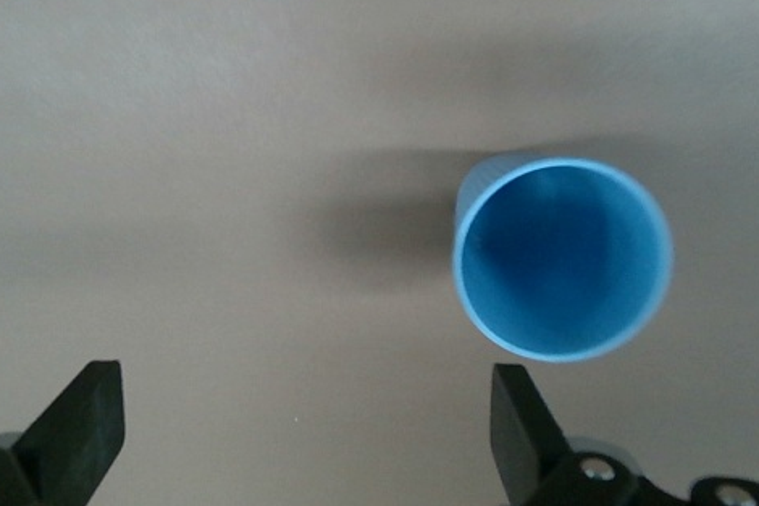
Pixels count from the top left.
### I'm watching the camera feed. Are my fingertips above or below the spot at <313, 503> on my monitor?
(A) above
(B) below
(A) above

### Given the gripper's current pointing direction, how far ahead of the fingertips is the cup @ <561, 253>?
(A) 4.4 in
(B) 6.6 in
(B) 6.6 in

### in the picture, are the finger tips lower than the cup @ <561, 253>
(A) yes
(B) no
(A) yes

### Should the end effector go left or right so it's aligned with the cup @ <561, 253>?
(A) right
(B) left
(A) right

